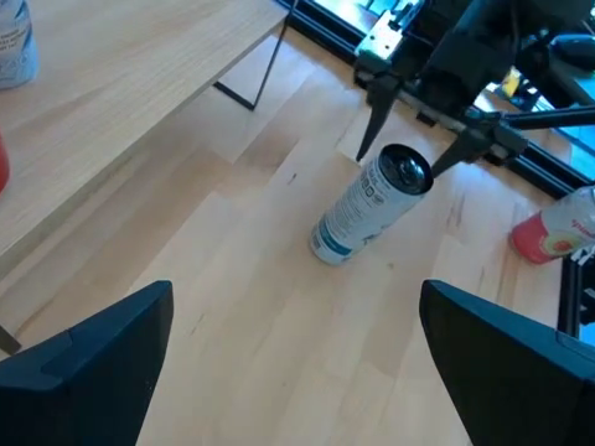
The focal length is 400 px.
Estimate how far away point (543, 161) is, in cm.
67.1
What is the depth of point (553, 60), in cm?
75.3
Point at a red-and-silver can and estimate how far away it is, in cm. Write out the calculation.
Position in the image: (589, 216)
Edges: (558, 201), (581, 246)
Size in the image = sqrt((581 - 558)**2 + (246 - 201)**2) = 51 px
True size ~ 6.3 cm
Depth = focal length * true size / size in the image = 400 * 6.3 / 51 = 49.4 cm
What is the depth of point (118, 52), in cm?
33.4
